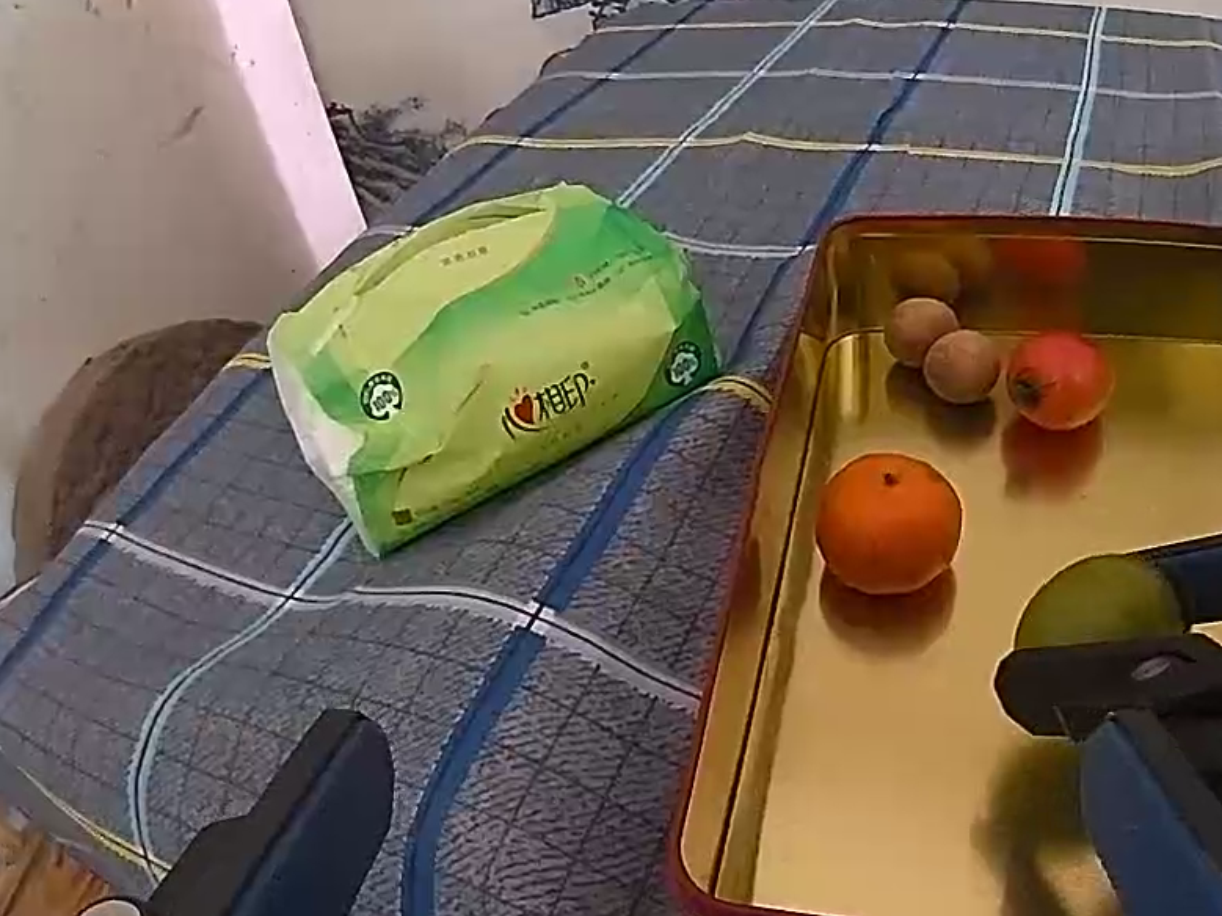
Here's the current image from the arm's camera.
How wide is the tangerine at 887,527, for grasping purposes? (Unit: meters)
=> 0.037 m wide.
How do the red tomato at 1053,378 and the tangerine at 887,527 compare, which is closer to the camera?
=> The tangerine, it seems.
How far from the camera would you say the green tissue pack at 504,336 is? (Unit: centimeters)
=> Roughly 28.8 cm from the viewpoint.
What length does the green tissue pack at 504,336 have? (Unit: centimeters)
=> Roughly 13.7 cm at its longest.
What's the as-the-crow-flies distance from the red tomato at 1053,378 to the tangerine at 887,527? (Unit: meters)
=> Close to 0.081 m.
